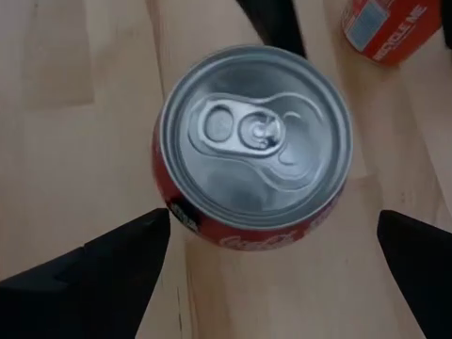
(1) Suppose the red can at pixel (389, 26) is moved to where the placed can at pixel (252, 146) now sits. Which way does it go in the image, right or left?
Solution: left
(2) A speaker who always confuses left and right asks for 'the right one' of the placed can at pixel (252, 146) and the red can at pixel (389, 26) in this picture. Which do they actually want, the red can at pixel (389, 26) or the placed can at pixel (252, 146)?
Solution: the placed can
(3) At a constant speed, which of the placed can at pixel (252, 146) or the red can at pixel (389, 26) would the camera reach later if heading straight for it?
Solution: the red can
